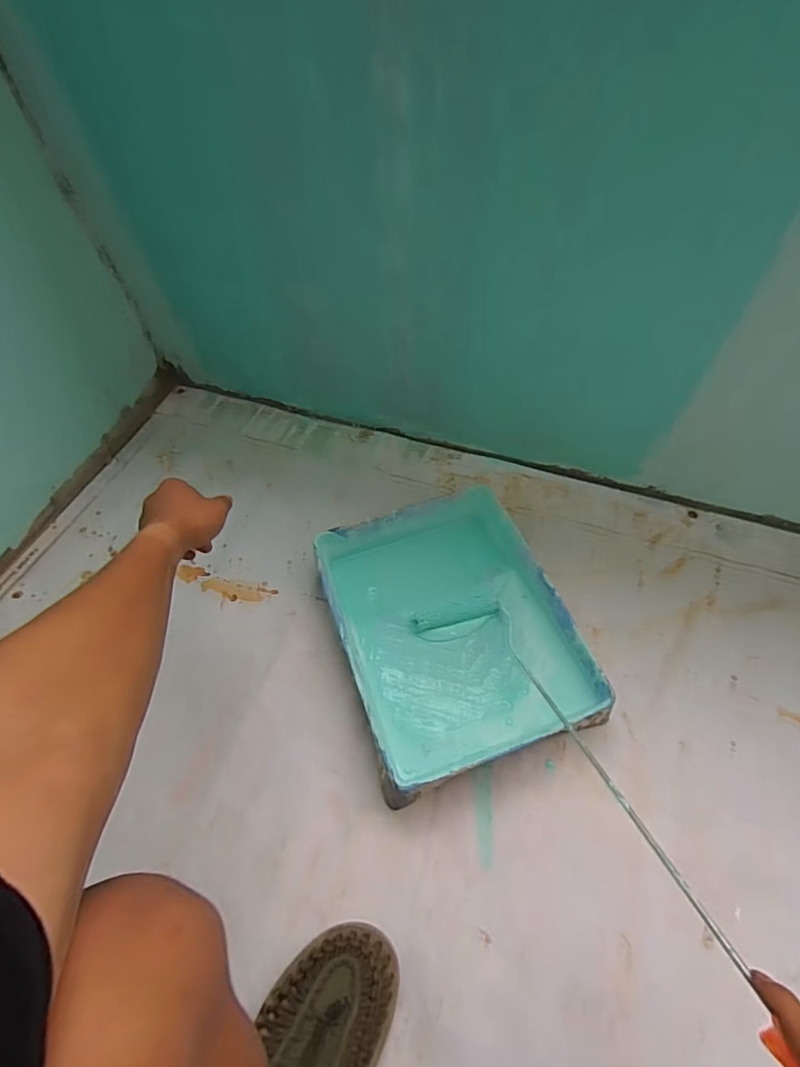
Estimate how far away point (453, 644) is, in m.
0.615
